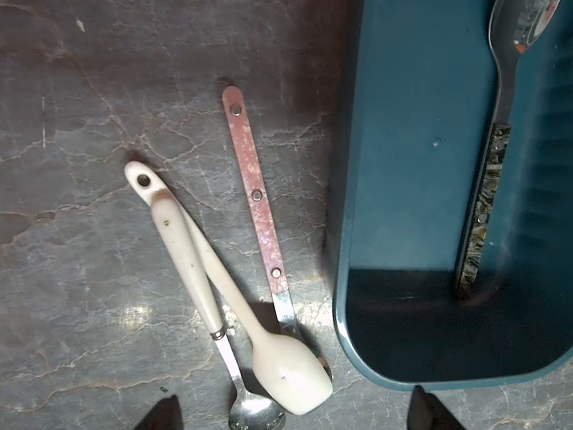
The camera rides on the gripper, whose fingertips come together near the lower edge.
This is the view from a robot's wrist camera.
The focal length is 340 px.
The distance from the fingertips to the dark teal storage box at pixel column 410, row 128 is 17.4 cm.
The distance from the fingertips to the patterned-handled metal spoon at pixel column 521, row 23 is 23.5 cm.
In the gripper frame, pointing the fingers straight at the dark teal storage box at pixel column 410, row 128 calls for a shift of 7.2 cm right and 3.8 cm up.
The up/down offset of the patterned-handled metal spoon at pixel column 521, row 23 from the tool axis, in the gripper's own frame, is 9.4 cm up.
